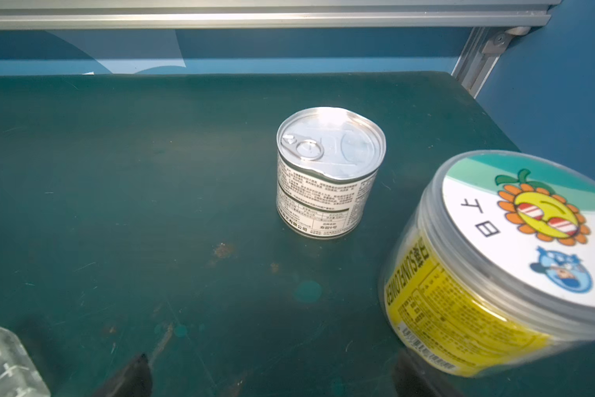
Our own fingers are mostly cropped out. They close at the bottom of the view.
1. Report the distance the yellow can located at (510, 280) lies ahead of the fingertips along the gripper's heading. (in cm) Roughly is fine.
Around 2 cm
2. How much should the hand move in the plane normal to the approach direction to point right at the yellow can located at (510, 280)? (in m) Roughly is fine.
Right: 0.10 m, then up: 0.02 m
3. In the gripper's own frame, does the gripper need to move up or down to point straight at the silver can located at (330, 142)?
Up
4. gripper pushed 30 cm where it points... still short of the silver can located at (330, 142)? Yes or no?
No
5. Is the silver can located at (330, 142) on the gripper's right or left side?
Right
